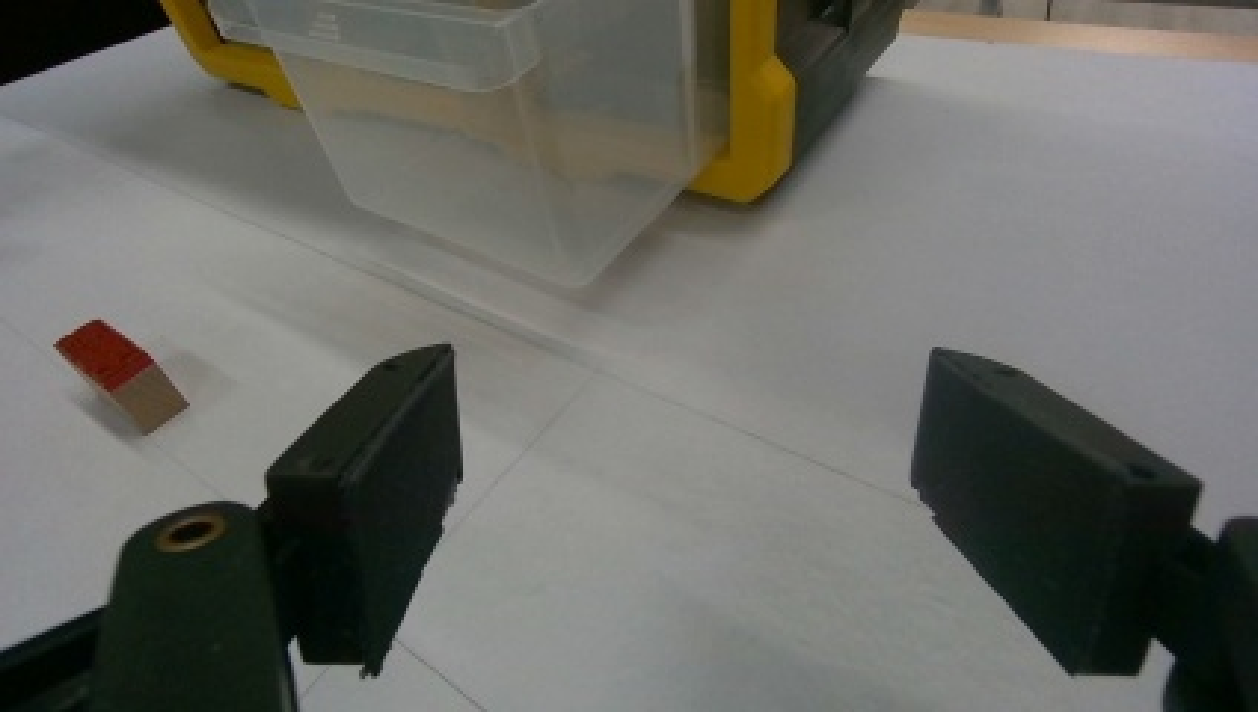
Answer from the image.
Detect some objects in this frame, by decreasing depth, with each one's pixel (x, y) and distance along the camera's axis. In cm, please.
red wooden block: [120, 369], 19.2 cm
clear plastic bin: [544, 137], 16.2 cm

